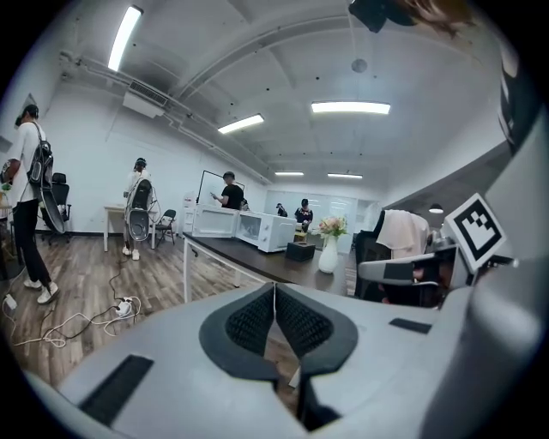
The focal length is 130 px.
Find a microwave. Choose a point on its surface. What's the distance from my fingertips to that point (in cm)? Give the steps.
Where the fingertips would meet: pixel (283, 278), depth ≈ 11.0 cm
Microwave: pixel (268, 232), depth ≈ 84.4 cm
Ahead = object depth − fingertip depth = 84.4 − 11.0 = 73.4 cm
Right of the fingertips ≈ -4.9 cm
Down from the fingertips ≈ 3.4 cm
Total distance = √(ahead² + right² + down²) = √(73.4² + (-4.9)² + 3.4²) = 73.6 cm
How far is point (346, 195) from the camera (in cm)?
515.2
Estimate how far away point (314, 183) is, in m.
5.739
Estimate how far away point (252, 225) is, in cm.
108.4
